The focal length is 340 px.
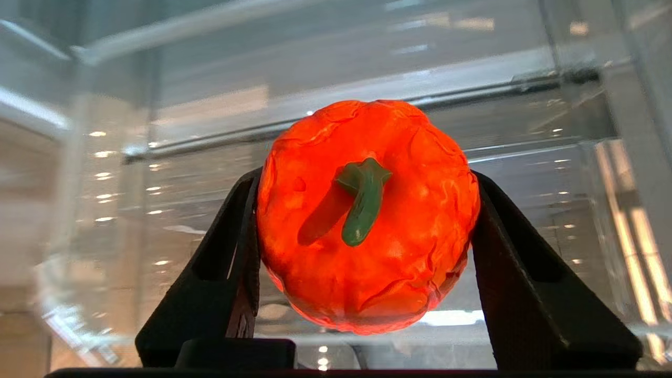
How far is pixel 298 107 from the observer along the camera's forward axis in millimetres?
327

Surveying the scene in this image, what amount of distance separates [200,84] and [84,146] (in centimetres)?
15.3

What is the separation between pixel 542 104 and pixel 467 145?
2.94 inches

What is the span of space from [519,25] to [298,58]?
0.633ft

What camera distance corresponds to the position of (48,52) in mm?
287

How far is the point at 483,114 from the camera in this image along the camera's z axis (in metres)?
0.312

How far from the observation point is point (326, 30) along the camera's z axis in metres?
0.314

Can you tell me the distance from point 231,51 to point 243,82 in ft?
0.111

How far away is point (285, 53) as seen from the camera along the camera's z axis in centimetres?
32.3

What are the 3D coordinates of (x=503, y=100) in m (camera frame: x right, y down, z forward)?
(0.152, -0.082, 0.311)

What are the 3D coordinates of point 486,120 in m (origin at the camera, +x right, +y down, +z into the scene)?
(0.136, -0.063, 0.310)

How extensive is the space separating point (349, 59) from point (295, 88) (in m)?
0.058

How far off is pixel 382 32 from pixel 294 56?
85 millimetres

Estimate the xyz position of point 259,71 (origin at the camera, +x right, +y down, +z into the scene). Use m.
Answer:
(-0.077, -0.115, 0.329)

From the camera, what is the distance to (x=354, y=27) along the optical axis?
309 millimetres

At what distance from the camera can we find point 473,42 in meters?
0.285

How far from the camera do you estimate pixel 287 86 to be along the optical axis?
0.323 meters

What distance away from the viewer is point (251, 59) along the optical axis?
330 millimetres
